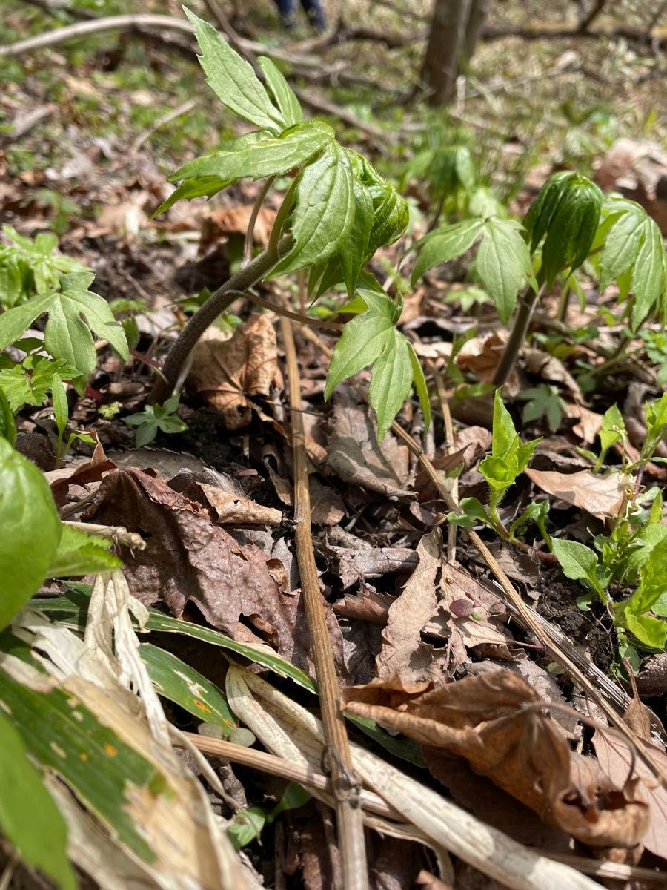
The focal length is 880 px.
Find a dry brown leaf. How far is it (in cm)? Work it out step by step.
Pixel: (508, 750)
Edges: (353, 686), (646, 825)
Apparent size = sqrt((646 - 353)^2 + (825 - 686)^2) = 324 px
Real size: about 7.6 cm
Distance from the camera = focal length * real size / apparent size = 880 * 7.6 / 324 = 20.6 cm
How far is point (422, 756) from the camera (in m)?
0.217
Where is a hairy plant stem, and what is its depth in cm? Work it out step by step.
Pixel: (213, 313)
Edges: (150, 400), (287, 235)
Apparent size = sqrt((287 - 150)^2 + (400 - 235)^2) = 214 px
Real size: about 6.8 cm
Distance from the camera = focal length * real size / apparent size = 880 * 6.8 / 214 = 28.0 cm
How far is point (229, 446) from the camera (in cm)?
30.7
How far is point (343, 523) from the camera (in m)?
0.291
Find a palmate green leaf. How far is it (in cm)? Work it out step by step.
Pixel: (259, 157)
Edges: (170, 179), (332, 138)
Apparent size = sqrt((332 - 170)^2 + (179 - 138)^2) = 167 px
Real size: about 4.1 cm
Distance from the camera = focal length * real size / apparent size = 880 * 4.1 / 167 = 21.6 cm
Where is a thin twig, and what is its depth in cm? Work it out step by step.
Pixel: (284, 770)
Edges: (183, 733), (402, 819)
Apparent size = sqrt((402 - 183)^2 + (819 - 733)^2) = 235 px
Real size: about 5.6 cm
Distance from the camera = focal length * real size / apparent size = 880 * 5.6 / 235 = 21.0 cm
